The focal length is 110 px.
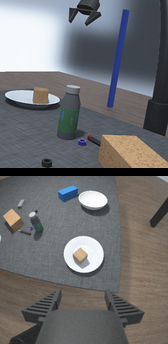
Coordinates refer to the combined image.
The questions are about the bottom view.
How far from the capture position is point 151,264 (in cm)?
125.4

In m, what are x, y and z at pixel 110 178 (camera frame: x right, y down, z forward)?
(0.231, -0.721, 0.719)

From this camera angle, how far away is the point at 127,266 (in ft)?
4.025

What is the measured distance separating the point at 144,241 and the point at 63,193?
1.343 m

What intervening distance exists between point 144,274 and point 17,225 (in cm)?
139.9

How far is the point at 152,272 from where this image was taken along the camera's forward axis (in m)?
1.218

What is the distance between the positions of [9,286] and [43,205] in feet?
3.503

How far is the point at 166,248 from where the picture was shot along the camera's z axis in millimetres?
1375

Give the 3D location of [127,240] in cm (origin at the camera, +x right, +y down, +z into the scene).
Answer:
(59.9, -26.9, 135.9)

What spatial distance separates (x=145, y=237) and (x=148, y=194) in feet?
5.094

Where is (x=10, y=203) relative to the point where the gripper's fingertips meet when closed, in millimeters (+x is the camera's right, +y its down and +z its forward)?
(-545, -468, 425)

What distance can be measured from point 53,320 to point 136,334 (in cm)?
138.0

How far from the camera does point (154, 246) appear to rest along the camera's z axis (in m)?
1.360

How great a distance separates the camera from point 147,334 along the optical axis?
923mm

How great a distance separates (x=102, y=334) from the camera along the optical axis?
0.053 m

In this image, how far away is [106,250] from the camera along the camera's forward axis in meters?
0.462

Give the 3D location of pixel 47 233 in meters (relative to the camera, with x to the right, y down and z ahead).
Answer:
(-0.177, -0.130, 0.478)

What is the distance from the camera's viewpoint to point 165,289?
44.79 inches

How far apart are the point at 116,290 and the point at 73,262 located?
0.682 feet
